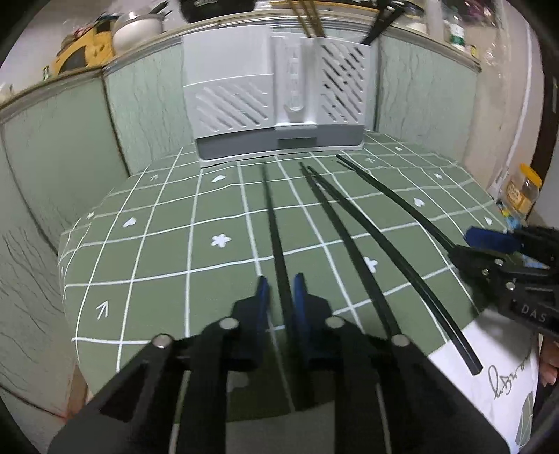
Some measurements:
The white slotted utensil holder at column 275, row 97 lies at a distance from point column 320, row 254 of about 20cm.
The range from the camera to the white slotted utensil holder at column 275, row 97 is 23cm.
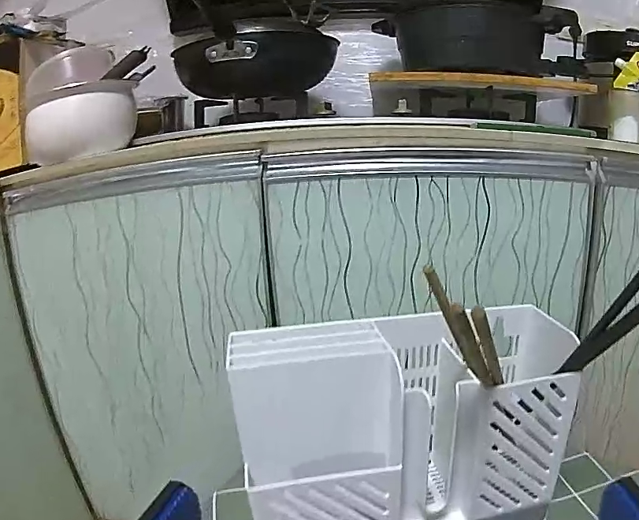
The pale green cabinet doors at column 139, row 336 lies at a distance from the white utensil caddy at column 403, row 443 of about 54cm.
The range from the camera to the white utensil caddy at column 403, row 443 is 29cm.
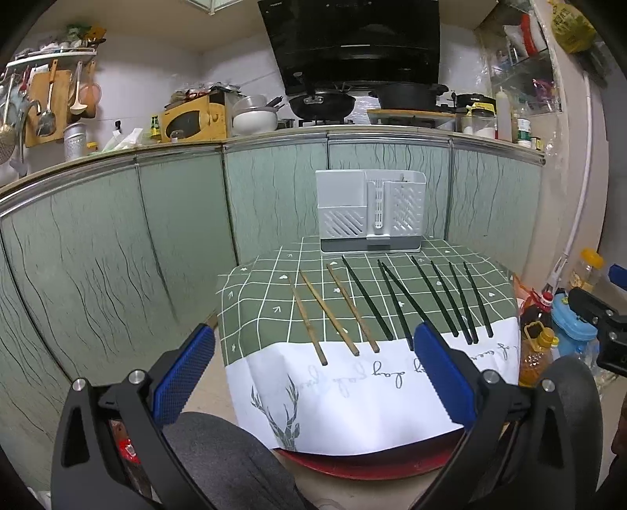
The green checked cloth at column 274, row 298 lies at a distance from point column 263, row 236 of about 68cm.
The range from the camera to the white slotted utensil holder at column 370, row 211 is 50cm.
